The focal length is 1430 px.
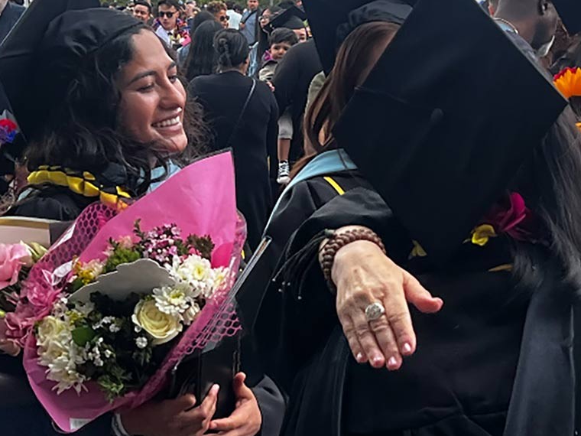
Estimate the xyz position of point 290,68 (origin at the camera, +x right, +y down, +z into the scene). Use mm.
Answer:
(3, -895, 8580)

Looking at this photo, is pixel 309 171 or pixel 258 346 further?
pixel 309 171

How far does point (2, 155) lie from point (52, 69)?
0.24m

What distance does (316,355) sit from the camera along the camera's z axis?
7.47 ft

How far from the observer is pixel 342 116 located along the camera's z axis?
7.09 ft

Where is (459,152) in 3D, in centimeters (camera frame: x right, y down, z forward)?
(25, -10, 207)

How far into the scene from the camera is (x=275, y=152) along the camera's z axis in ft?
27.6

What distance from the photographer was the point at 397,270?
2.06 meters

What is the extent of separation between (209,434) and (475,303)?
2.90 feet

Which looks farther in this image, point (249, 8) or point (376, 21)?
point (249, 8)

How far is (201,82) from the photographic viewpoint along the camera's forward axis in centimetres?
777

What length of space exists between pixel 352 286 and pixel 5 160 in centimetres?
153

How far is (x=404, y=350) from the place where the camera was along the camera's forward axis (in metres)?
1.95

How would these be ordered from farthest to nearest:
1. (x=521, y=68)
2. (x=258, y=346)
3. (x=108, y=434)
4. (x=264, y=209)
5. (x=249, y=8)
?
1. (x=249, y=8)
2. (x=264, y=209)
3. (x=108, y=434)
4. (x=258, y=346)
5. (x=521, y=68)

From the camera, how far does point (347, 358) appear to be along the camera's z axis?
2.15m

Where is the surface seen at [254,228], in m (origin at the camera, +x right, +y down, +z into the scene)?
(-0.17, 0.05, 6.85)

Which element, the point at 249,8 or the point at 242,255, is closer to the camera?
the point at 242,255

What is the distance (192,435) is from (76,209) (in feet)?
2.05

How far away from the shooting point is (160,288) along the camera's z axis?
253cm

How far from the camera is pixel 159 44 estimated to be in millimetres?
3464

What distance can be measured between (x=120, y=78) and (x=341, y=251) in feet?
4.31

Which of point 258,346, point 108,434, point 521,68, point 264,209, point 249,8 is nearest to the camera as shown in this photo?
point 521,68

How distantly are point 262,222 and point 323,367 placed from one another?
4.96 m
